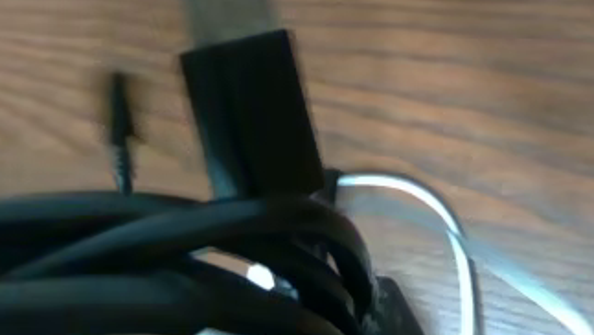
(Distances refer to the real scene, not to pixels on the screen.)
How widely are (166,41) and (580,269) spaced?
227 millimetres

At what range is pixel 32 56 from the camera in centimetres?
38.2

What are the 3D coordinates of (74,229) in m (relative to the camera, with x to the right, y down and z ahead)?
(-0.027, 0.007, 0.074)

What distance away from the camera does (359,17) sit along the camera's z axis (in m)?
0.258

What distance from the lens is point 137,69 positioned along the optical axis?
33.0 cm

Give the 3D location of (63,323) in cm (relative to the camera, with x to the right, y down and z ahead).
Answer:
(-2.5, 1.7, 6.6)

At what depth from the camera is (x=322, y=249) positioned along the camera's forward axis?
0.324ft

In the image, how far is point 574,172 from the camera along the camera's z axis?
211mm

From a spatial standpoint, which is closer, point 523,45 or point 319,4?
point 523,45

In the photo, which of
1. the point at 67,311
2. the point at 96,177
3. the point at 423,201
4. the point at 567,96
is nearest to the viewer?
the point at 67,311

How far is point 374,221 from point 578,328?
0.086m

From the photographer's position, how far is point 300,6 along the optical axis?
27.4 centimetres

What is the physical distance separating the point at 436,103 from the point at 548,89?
0.142ft

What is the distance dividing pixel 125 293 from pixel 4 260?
0.047ft

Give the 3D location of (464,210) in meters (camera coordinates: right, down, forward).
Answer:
(0.066, 0.017, 0.233)

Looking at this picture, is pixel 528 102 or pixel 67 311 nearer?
pixel 67 311

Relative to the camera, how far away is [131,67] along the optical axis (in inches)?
13.11

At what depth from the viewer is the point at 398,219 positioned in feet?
0.812

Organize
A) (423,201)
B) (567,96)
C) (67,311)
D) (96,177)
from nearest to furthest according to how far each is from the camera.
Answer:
(67,311) < (567,96) < (423,201) < (96,177)

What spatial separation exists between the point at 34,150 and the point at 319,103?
0.677ft

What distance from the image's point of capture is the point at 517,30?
0.222m

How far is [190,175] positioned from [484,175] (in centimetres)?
15.0
